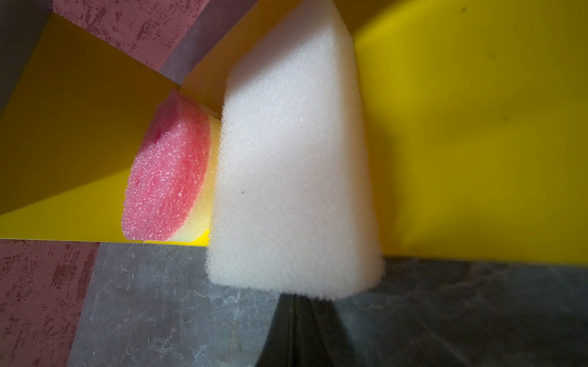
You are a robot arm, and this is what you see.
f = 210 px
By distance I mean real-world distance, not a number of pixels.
Straight-line distance, point <471, 109> to point <98, 34>: 62.6cm.
Looking at point <91, 289> and point <246, 336>, the one further back is point <91, 289>.
Along the camera's viewing axis, point <329, 124> is 7.4cm out.
Between point <390, 71> and point <196, 250>, the one that lies farther from the camera is point <196, 250>.
Point <98, 34> has a depth from the camera of 42.0cm.
In this image, the depth of point <471, 109> is roughly 6.5cm.
The distance from point <390, 71> to point <91, 289> is 55.7cm.
